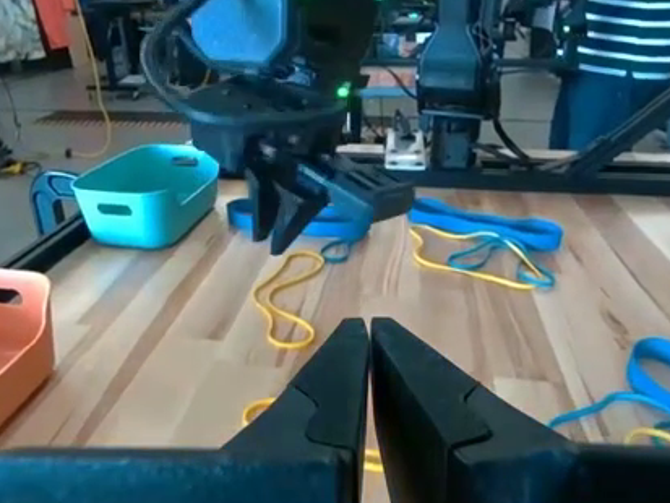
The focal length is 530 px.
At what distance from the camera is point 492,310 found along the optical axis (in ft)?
1.294

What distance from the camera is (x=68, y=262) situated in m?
0.462

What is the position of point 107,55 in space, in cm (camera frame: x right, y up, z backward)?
(-222.8, 191.3, -507.4)

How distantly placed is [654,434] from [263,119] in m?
0.272

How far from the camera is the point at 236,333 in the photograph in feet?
1.209

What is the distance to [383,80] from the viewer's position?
5.203ft

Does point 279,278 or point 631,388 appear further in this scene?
point 279,278

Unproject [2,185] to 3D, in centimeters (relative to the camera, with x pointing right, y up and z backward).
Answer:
(-206.3, 40.7, -318.9)

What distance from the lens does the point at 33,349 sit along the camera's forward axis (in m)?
0.294

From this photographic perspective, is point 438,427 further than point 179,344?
No

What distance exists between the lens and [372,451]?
0.265 meters

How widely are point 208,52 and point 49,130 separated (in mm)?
4617

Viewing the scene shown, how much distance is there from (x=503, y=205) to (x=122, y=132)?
4.172 metres

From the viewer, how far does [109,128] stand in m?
4.221

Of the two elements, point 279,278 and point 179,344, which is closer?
point 179,344

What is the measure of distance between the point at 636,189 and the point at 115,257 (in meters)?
0.567

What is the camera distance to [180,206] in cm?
48.3
